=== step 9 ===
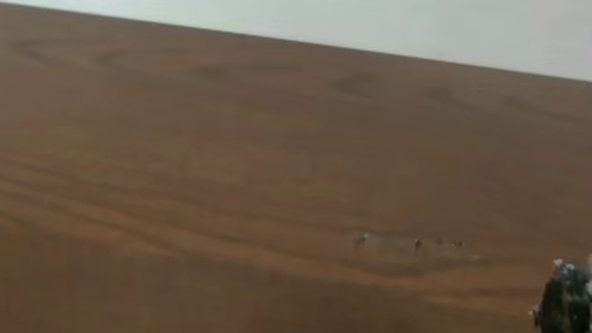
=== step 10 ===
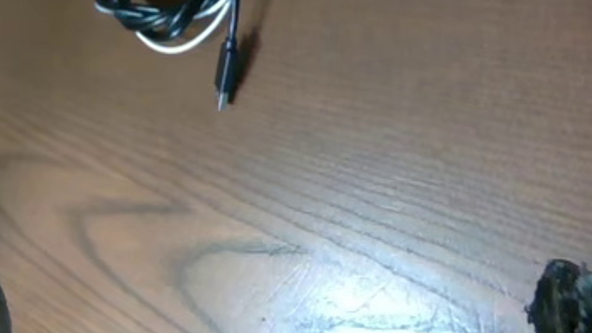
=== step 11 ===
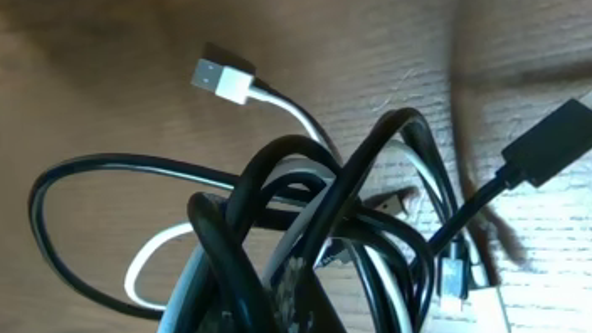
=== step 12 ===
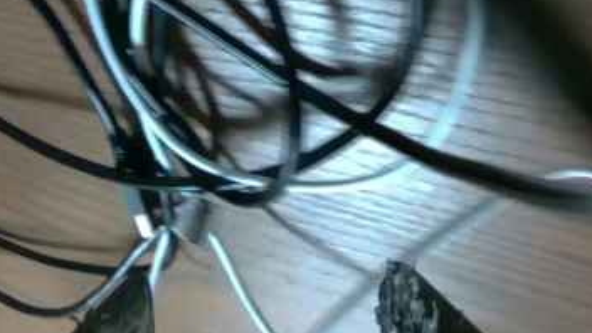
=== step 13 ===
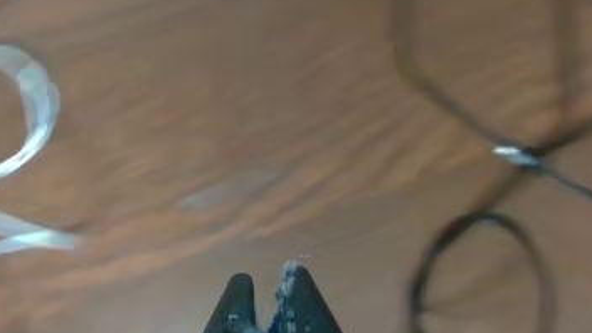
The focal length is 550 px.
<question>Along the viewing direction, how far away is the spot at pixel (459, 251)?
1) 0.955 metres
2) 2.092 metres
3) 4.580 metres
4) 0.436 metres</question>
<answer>4</answer>
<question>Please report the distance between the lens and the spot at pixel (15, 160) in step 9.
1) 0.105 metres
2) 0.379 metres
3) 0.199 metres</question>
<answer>2</answer>
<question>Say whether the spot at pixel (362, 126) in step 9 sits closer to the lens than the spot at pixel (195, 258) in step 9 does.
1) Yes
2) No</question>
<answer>2</answer>
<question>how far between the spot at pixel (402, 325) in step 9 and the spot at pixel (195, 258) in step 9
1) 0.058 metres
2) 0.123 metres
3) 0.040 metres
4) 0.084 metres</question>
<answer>2</answer>
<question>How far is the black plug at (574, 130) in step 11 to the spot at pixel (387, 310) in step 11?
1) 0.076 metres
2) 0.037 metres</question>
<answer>1</answer>
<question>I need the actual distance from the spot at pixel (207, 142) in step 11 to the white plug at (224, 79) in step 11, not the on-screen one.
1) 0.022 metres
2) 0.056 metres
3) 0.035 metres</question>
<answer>3</answer>
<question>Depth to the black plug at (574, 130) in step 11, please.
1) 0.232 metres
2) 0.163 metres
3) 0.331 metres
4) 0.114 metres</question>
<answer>2</answer>
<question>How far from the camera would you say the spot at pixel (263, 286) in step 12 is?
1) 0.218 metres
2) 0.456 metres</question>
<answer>1</answer>
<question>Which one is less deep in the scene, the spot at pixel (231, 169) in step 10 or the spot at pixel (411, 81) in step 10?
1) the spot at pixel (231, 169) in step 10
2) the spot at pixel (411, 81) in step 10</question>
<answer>2</answer>
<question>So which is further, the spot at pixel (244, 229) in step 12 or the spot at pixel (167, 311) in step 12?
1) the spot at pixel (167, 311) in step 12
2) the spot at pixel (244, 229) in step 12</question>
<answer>1</answer>
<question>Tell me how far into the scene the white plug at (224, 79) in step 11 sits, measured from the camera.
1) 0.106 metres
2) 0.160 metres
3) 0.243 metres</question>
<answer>3</answer>
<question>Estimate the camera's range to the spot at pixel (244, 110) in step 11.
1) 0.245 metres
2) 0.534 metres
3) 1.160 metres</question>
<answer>1</answer>
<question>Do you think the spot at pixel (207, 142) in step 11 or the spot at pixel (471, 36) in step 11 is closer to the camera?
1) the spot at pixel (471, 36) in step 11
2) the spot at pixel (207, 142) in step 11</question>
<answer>1</answer>
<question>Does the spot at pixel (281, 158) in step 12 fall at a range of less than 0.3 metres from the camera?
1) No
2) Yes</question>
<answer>2</answer>
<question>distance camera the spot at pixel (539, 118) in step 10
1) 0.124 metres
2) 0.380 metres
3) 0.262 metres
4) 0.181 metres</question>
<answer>3</answer>
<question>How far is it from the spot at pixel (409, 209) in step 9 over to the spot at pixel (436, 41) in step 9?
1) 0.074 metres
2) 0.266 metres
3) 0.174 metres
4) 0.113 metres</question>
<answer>2</answer>
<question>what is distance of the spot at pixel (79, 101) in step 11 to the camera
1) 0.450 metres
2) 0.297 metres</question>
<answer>2</answer>
